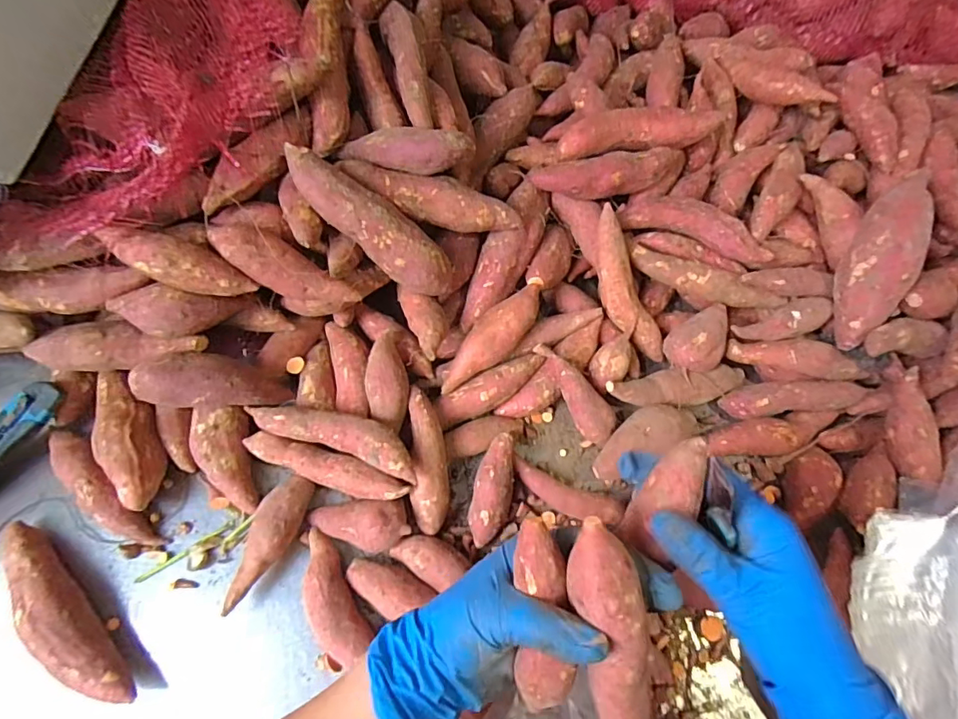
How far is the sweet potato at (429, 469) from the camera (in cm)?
47.4
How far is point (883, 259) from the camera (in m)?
0.463
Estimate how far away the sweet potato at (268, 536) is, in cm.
45.6
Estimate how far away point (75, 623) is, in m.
0.401
